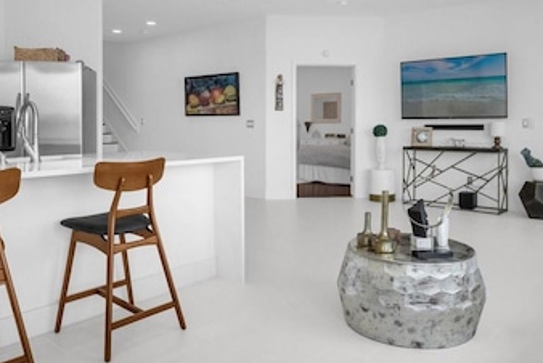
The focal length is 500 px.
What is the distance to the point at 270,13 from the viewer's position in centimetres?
724

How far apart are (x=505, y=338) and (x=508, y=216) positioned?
3.91m

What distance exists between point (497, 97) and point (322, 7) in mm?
2652

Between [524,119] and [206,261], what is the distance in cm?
477

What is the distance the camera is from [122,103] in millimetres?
9760

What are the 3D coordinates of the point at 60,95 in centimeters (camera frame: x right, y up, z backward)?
(-216, 89, -515)

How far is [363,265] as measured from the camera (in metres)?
2.71

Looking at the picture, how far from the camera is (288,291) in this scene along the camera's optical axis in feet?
11.7

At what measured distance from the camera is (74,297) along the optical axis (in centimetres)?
287

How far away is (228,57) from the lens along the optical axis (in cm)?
799

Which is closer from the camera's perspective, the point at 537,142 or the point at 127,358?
the point at 127,358

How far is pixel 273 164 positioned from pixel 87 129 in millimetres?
2718

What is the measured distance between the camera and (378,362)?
253cm

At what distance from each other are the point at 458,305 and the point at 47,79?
4.42 metres

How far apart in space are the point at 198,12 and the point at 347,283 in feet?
17.9

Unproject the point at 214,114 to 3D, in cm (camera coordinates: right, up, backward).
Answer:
(-93, 112, -827)

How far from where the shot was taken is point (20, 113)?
10.5 feet

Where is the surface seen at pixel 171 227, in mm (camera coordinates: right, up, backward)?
(-697, -308, -3581)

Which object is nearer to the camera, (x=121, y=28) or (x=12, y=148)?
(x=12, y=148)

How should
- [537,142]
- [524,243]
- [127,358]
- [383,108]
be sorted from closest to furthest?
[127,358], [524,243], [537,142], [383,108]

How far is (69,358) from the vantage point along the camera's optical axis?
8.62 ft

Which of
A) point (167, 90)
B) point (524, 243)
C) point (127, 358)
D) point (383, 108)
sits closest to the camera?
point (127, 358)
